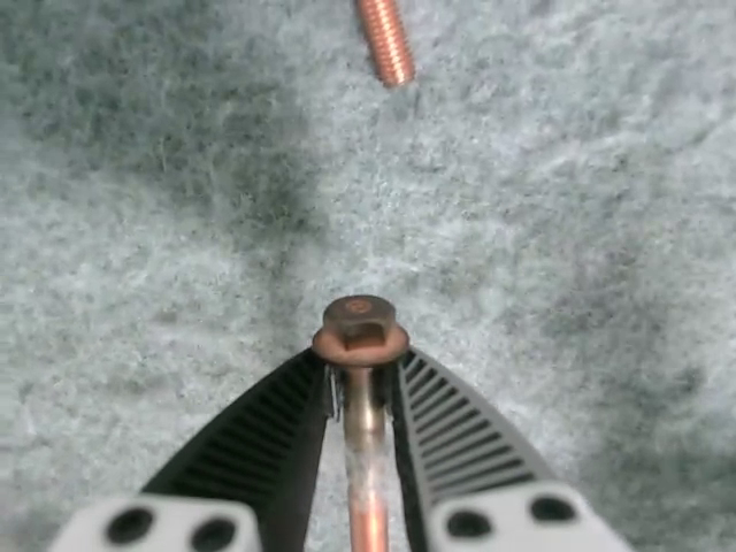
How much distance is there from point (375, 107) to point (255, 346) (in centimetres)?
8.1

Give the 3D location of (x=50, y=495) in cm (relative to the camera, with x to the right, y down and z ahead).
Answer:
(-11.7, 8.1, 19.1)

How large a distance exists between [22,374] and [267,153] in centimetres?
11.2

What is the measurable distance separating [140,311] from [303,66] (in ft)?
0.288

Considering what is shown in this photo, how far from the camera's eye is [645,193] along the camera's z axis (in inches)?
5.62

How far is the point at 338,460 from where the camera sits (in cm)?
18.1

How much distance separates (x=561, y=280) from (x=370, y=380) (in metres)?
0.071

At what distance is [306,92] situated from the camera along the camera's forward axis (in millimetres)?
135

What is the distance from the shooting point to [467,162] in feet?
0.461

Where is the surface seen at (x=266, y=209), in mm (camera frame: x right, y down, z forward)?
(-29, -18, 147)

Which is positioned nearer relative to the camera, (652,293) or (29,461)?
(652,293)

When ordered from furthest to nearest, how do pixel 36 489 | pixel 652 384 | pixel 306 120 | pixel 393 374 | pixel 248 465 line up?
pixel 36 489
pixel 652 384
pixel 306 120
pixel 393 374
pixel 248 465

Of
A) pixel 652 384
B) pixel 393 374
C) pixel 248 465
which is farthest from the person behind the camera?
pixel 652 384

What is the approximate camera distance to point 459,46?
130 mm

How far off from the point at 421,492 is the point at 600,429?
0.117m

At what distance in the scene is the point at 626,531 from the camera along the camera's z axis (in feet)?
0.626

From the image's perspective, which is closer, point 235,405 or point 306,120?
point 235,405

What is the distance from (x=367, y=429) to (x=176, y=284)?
7.6cm

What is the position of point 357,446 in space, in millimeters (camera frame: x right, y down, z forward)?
(-3, 39, 119)

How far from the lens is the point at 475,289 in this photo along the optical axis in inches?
6.08

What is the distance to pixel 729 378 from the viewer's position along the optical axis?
16.5cm

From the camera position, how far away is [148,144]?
141 millimetres

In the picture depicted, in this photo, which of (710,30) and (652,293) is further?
(652,293)
